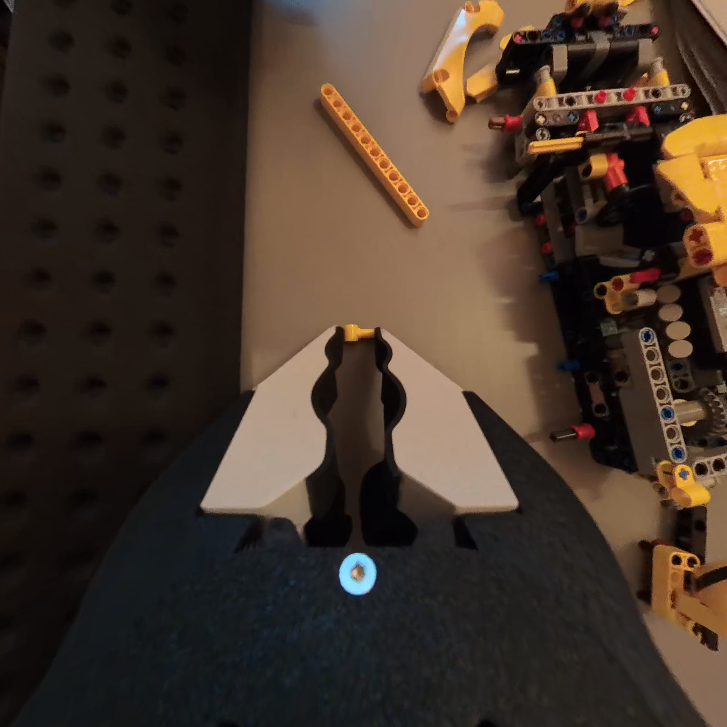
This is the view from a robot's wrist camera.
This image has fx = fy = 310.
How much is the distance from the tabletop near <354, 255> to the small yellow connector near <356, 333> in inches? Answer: about 1.7 inches
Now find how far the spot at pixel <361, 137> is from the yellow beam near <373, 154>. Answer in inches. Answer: about 0.4 inches
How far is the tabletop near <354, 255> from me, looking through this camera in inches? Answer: about 6.3 inches
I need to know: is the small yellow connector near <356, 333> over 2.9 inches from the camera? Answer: yes
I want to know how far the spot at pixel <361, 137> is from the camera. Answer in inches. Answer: about 6.3 inches
